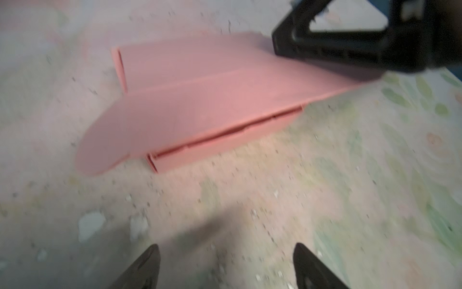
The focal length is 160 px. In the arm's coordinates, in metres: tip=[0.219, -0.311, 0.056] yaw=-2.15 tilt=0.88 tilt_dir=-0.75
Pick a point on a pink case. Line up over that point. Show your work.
Pink case: pixel (212, 92)
Where the gripper would land: (211, 245)
Offset right in the picture ≈ -0.012 m
Offset up in the picture ≈ 0.086 m
Picture right, in the arm's axes = (cos(yaw), sin(yaw)) = (cos(-2.15), sin(-2.15)) = (-0.547, -0.837)
Picture up, in the arm's axes = (-sin(yaw), cos(yaw)) = (0.837, -0.547)
Move = offset right × picture right + offset up × picture up = -0.012 × (-0.547, -0.837) + 0.086 × (0.837, -0.547) = (0.079, -0.037) m
New position = tip + move = (0.219, -0.311) + (0.079, -0.037) = (0.298, -0.348) m
Length of the move = √(0.079² + (-0.037)²) = 0.087 m
Lined up before moving (within 0.02 m)? 0.087 ≥ 0.02, so no
